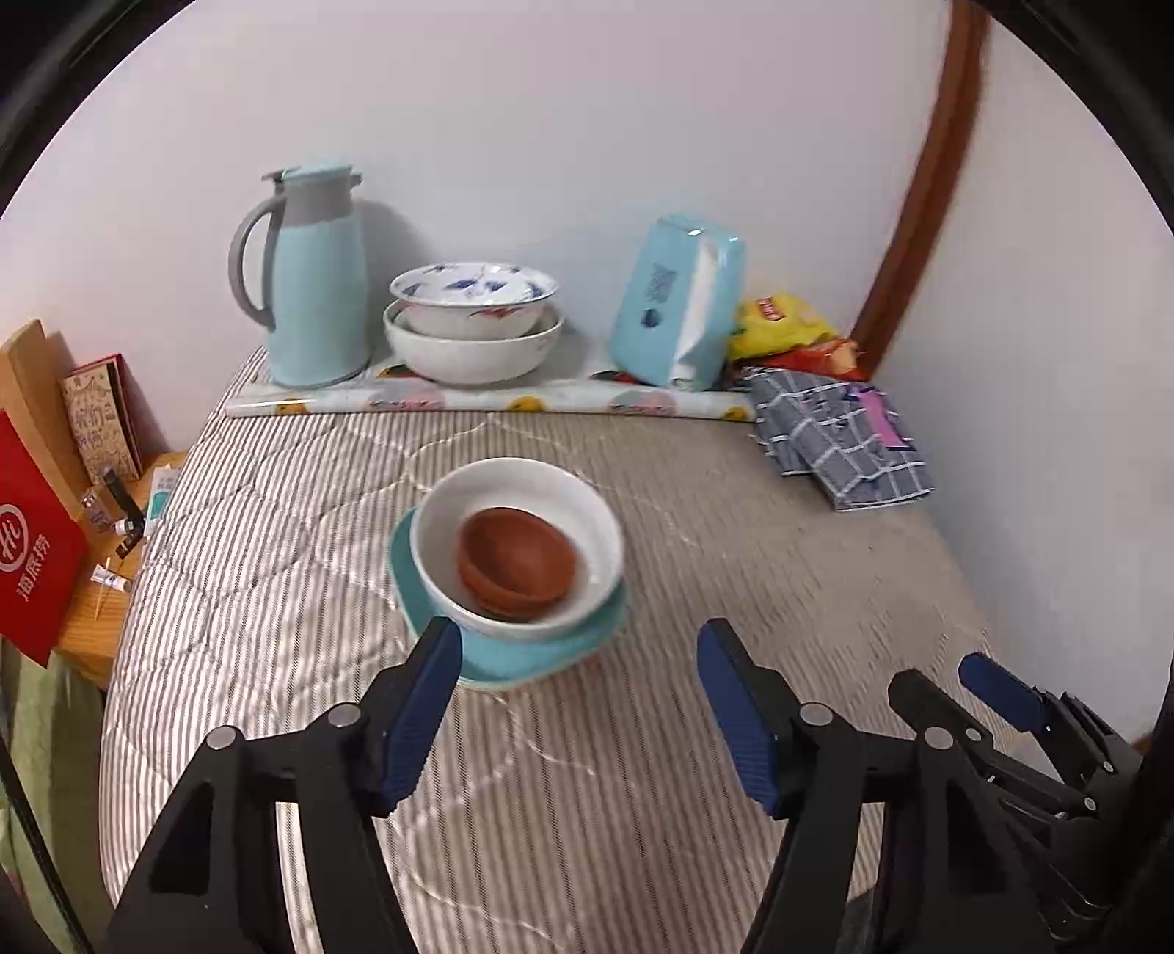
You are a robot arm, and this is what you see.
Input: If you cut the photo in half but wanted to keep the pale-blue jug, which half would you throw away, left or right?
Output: right
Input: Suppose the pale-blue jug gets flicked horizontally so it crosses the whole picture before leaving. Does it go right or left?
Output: right
